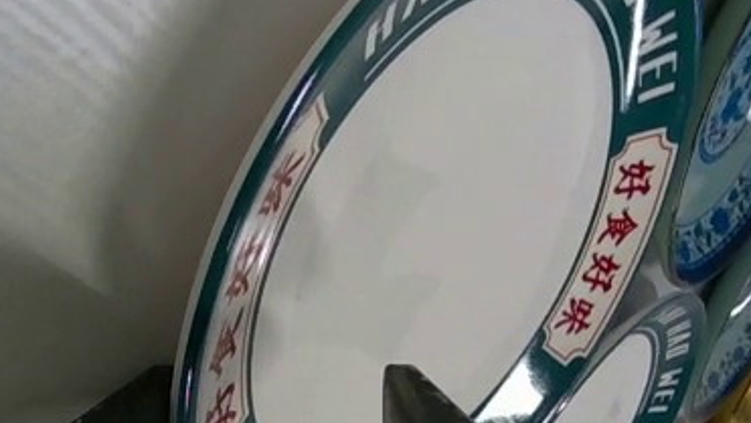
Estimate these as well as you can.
The remaining forward travel before the fingers are even with the plate at (448, 191) is 5.6 cm.
